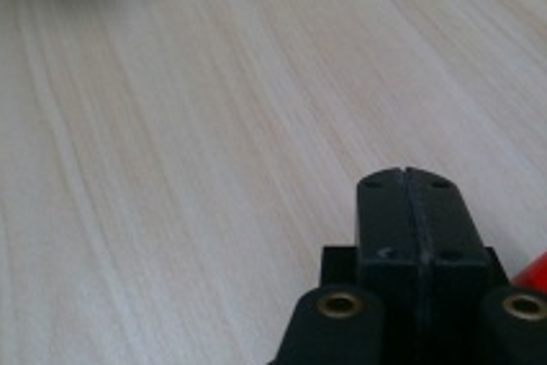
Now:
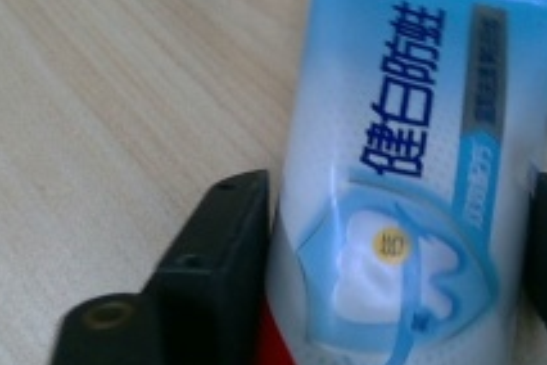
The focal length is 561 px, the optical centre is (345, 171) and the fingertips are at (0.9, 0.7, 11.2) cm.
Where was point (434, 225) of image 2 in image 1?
out of view
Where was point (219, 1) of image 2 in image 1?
out of view
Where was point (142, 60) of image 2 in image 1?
[528, 80]
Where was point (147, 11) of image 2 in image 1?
[532, 46]
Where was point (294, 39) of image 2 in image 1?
out of view
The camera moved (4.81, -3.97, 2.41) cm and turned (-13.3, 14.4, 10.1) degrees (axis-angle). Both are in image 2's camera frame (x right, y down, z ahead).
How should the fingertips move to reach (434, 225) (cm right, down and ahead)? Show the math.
Same point in image 1: out of view, so can't triangulate
Depth ≈ 8.1 cm
Right of the camera = (x − centre x) × depth ÷ focal length = (434 − 345) × 8.1 ÷ 561 = 1.3 cm
Down from the camera = (y − centre y) × depth ÷ focal length = (225 − 171) × 8.1 ÷ 561 = 0.8 cm
From the fingertips = (right, down, depth) − fingertips = (1.3, 0.8, 8.1) − (0.9, 0.7, 11.2) = (0.4, 0.1, -3.1) cm
Between the fingers? maybe
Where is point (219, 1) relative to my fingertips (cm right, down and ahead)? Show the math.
Same point in image 1: out of view, so can't triangulate
Depth ≈ 12.6 cm
Right of the camera = (x − centre x) × depth ÷ focal length = (219 − 345) × 12.6 ÷ 561 = -2.8 cm
Down from the camera = (y − centre y) × depth ÷ focal length = (1 − 171) × 12.6 ÷ 561 = -3.8 cm
From the fingertips = (right, down, depth) − fingertips = (-2.8, -3.8, 12.6) − (0.9, 0.7, 11.2) = (-3.7, -4.5, 1.4) cm
Between the fingers? no
